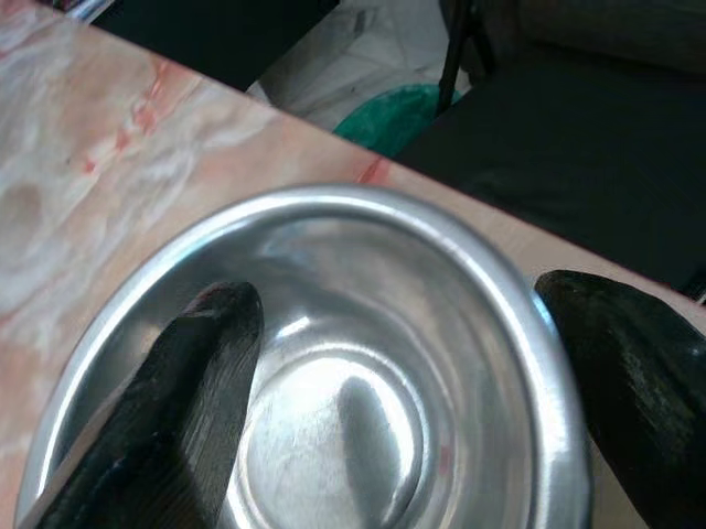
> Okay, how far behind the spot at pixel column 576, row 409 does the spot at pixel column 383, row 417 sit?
The spot at pixel column 383, row 417 is 5.6 centimetres farther back.
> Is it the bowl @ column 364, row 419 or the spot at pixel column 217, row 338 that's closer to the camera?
The closer one is the spot at pixel column 217, row 338.
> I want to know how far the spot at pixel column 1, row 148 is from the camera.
Looks like 29.9 centimetres.
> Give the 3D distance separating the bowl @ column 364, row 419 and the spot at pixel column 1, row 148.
I get 31.9 centimetres.
